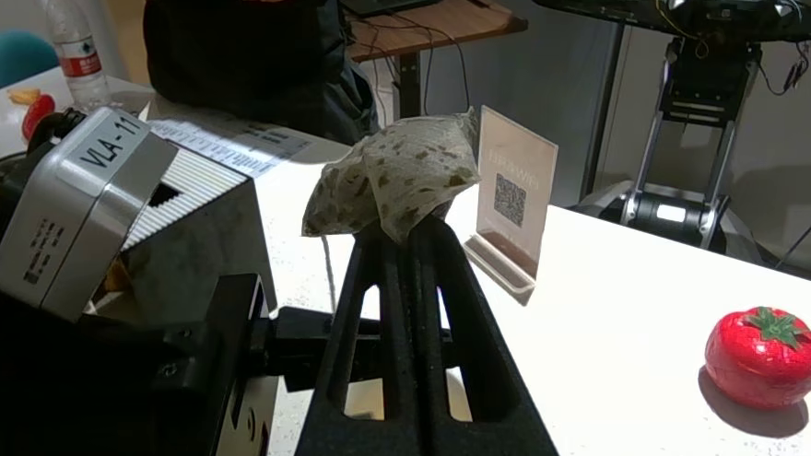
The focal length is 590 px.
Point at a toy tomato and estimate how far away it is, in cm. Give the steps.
Position in the image: (765, 356)
Edge pixels: (755, 406), (774, 308)
Size in the image = √((774 - 755)² + (406 - 308)²) = 100 px
True size ≈ 7.6 cm
Distance = focal length × true size / size in the image = 590 × 7.6 / 100 = 44.8 cm
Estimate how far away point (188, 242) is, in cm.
48.8
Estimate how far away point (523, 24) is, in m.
1.250
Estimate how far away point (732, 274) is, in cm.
57.6
